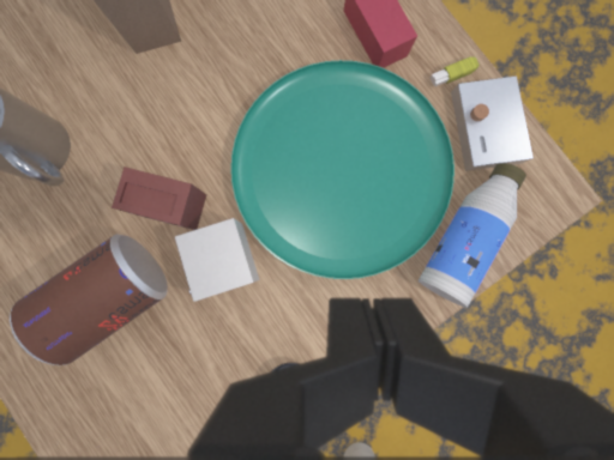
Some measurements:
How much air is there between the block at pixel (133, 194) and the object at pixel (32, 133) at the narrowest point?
2.4 inches
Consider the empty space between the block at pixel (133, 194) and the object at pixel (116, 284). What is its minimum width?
0.9 inches
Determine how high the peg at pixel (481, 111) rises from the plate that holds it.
0.3 inches
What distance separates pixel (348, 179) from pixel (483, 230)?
5.5 inches
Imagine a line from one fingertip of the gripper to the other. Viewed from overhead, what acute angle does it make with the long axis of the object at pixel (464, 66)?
23 deg
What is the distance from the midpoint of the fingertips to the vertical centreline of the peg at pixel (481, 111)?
9.3 inches
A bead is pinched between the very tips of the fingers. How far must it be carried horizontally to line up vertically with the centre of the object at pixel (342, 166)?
4.6 inches
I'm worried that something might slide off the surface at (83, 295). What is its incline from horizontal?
3 deg
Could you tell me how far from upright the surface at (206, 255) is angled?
90 deg
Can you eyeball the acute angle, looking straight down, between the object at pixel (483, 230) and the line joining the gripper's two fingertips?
59 deg
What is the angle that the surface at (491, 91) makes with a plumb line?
90 deg
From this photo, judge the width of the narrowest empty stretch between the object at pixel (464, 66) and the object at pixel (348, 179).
0.9 inches
